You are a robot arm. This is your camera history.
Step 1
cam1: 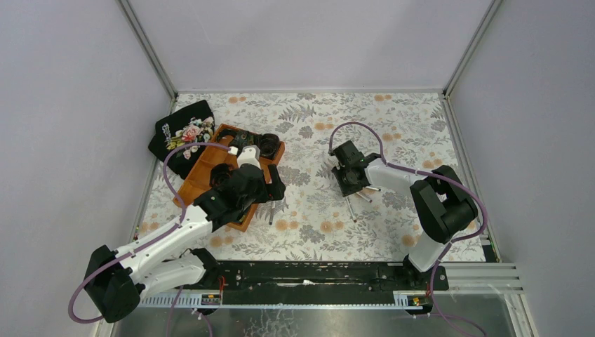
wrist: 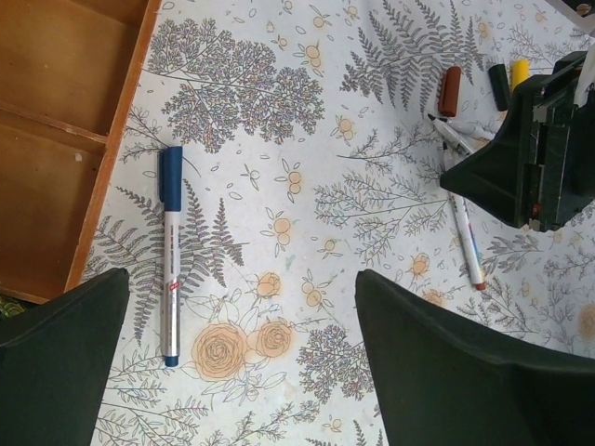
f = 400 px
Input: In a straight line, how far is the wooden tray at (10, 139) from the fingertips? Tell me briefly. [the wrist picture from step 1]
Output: Around 6.7 inches to the wooden tray at (10, 139).
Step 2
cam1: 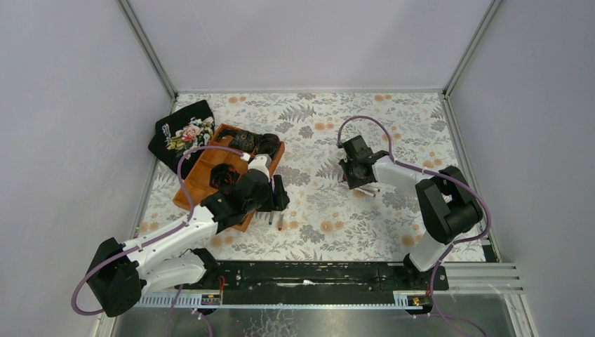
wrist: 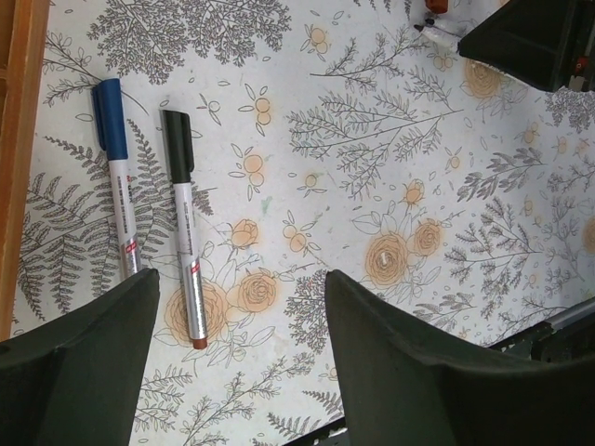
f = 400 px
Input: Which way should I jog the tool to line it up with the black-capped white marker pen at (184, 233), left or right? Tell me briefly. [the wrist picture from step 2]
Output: It's left for the black-capped white marker pen at (184, 233).
